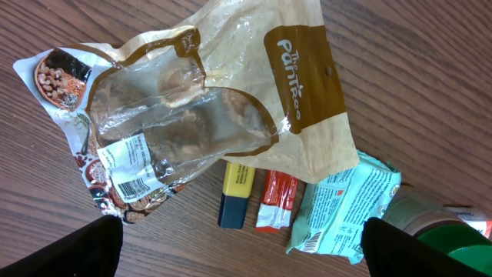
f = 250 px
the yellow highlighter est. width (centimetres) = 2.3
proximity winner the teal packet vs the white barcode label at column 125, row 156 = white barcode label
camera range to the yellow highlighter (centimetres) = 21.2
